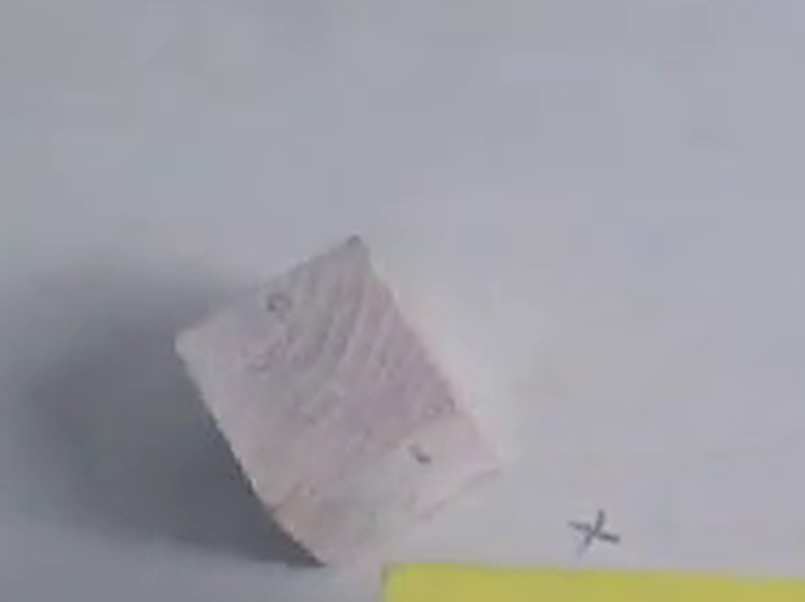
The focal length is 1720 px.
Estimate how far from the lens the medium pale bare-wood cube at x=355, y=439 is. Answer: 0.300 m or so.
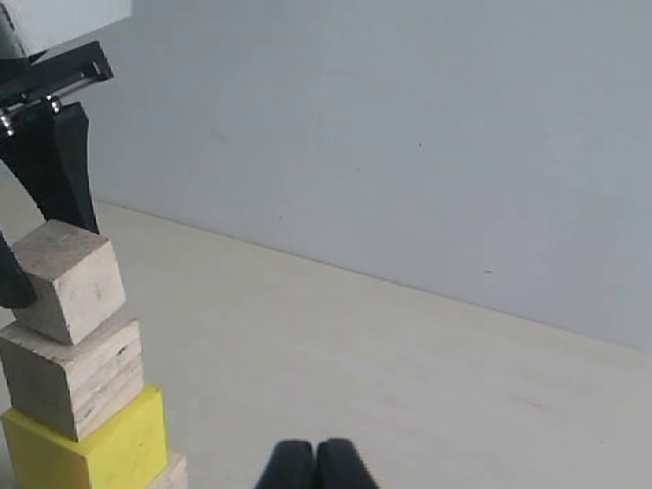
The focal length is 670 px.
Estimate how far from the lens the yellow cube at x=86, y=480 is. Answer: 0.346 m or so.
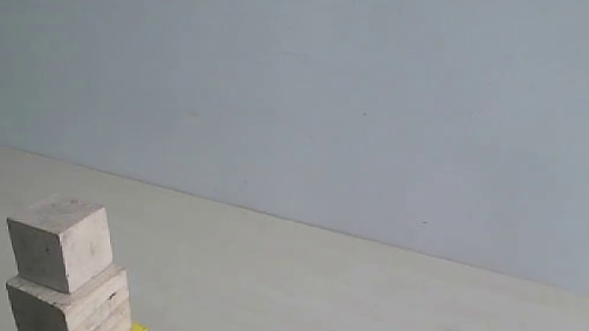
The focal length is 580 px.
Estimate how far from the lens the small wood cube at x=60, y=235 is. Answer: 0.309 m or so.
